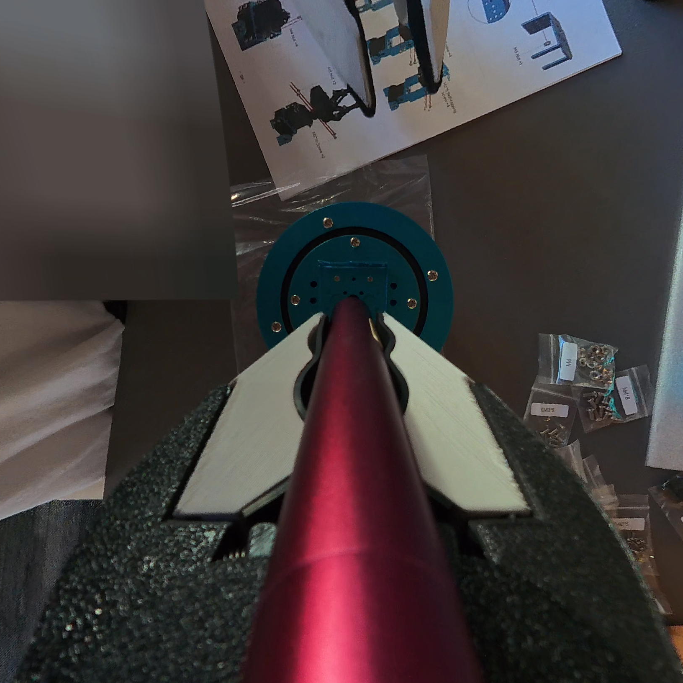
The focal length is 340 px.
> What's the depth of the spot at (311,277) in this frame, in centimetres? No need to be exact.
The spot at (311,277) has a depth from the camera of 21 cm.
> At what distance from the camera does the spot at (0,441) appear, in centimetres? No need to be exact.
The distance between the lens and the spot at (0,441) is 22 cm.
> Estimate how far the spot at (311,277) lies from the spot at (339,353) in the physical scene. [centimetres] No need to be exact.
The spot at (311,277) lies at a distance from the spot at (339,353) of about 12 cm.
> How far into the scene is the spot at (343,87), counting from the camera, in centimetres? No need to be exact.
Along the camera's viewing axis, the spot at (343,87) is 28 cm out.
